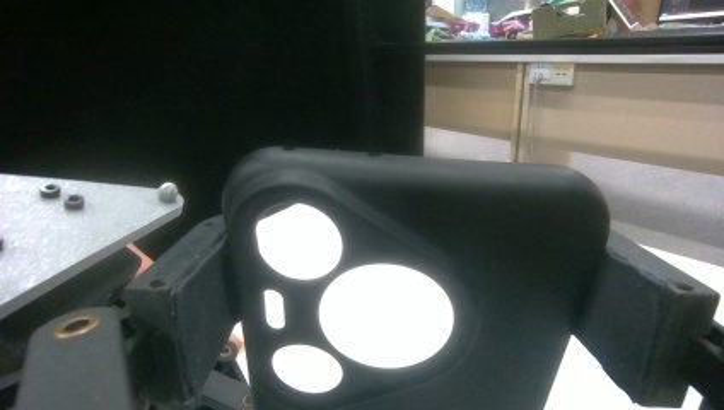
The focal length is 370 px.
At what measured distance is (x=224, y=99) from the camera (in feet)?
3.92

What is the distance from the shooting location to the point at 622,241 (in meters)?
0.08

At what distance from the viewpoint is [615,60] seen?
1304 mm

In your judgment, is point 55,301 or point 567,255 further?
point 55,301

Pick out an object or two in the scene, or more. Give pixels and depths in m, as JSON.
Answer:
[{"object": "case", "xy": [477, 248], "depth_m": 0.076}]

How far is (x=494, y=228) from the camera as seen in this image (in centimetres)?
7.4

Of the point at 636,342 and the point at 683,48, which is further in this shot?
the point at 683,48

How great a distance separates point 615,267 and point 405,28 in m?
1.42

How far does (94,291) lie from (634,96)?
1.65 meters

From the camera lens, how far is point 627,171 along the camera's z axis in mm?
1673

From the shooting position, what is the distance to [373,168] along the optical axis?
7.4 centimetres

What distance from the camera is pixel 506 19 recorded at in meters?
1.81

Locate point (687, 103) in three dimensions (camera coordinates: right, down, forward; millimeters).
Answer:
(1085, -340, 1230)

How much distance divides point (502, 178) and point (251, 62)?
1.32 meters

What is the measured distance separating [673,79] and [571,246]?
1.58 m

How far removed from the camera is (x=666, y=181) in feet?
5.83

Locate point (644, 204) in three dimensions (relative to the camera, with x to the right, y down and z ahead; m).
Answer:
(1.342, -0.006, 1.751)

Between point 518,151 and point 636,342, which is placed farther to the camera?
point 518,151
